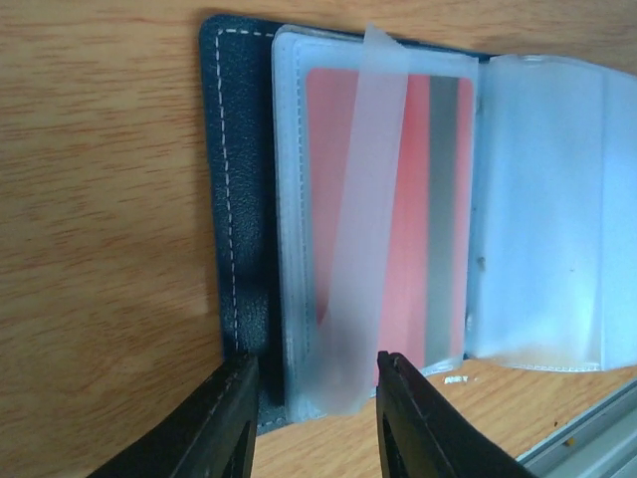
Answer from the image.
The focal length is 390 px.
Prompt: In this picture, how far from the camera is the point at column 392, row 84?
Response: roughly 3.7 inches

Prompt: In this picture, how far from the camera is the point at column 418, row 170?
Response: roughly 4.2 inches

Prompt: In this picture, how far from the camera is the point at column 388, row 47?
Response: roughly 3.7 inches

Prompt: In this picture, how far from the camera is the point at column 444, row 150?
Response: roughly 4.3 inches

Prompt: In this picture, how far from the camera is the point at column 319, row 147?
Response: roughly 3.6 inches

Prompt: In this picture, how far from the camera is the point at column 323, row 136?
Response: roughly 3.5 inches

